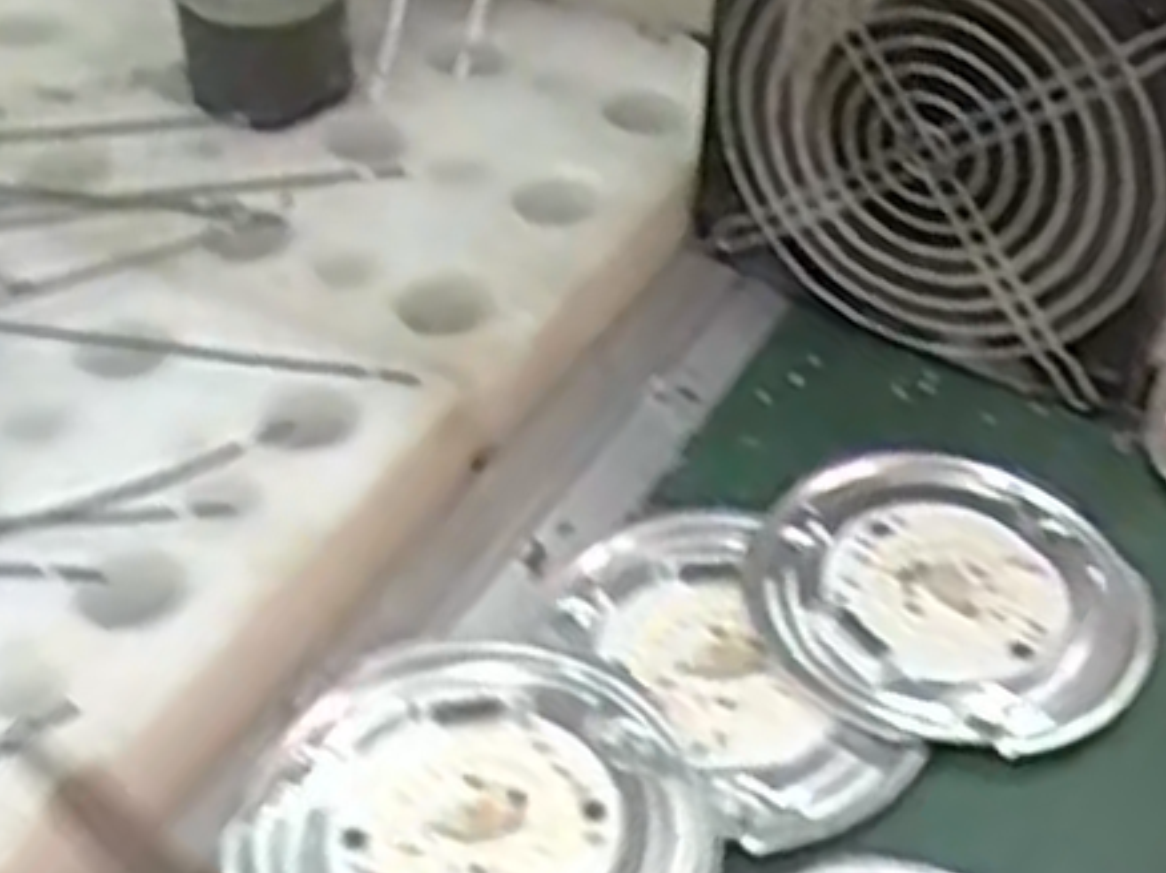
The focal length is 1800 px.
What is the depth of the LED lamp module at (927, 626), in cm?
47.5
